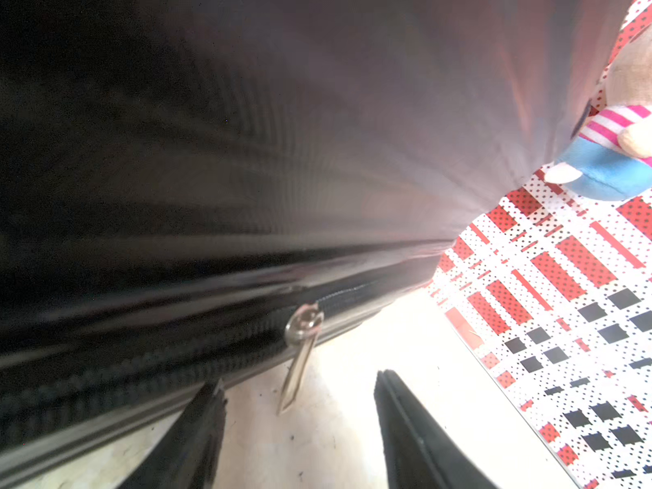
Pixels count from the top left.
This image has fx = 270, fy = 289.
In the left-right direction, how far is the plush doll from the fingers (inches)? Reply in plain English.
Approximately 11.6in to the right.
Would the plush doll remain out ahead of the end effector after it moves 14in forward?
No
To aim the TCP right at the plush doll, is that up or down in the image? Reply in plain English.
Nudge it up.
